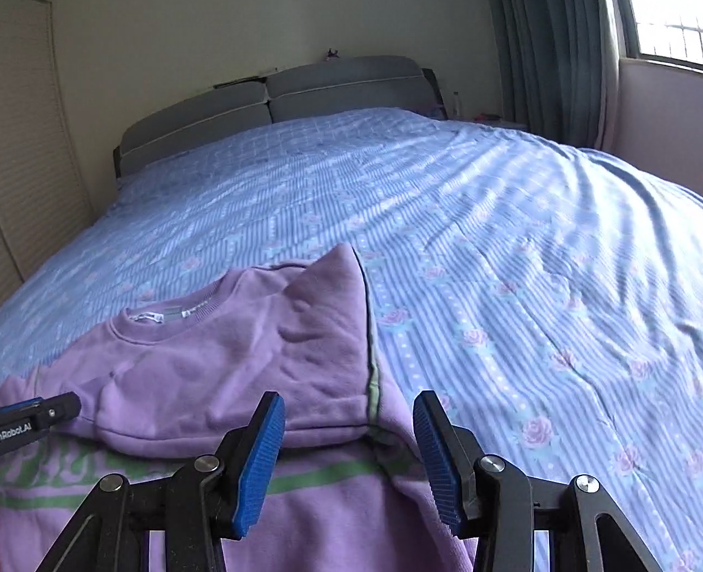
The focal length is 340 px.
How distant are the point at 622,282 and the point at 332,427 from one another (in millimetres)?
288

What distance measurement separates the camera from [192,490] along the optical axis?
0.061 m

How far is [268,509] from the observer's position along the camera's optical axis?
0.144 m

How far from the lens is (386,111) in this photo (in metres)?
1.345

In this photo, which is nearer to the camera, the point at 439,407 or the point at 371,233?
the point at 439,407

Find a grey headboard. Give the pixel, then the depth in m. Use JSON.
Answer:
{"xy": [290, 96], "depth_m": 1.559}

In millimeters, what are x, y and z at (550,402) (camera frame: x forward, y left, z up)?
(171, -122, -69)

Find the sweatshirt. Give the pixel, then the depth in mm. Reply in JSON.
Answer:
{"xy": [246, 370], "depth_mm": 207}

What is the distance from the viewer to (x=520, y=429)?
0.533 ft

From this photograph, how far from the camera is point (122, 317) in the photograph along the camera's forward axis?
0.291 metres

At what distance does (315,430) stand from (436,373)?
0.286 ft

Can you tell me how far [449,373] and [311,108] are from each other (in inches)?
65.74

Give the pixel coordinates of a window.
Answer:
[701, 3]

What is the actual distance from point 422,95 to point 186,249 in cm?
167.9

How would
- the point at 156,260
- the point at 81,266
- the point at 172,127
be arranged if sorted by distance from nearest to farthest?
1. the point at 156,260
2. the point at 81,266
3. the point at 172,127

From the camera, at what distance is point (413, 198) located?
44.5cm

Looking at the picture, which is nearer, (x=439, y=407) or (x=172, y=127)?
(x=439, y=407)

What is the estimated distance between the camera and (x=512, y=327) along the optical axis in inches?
9.01

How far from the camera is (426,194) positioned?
450 millimetres

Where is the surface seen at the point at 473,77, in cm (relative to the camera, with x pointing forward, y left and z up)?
(186.5, -81.7, 142.5)
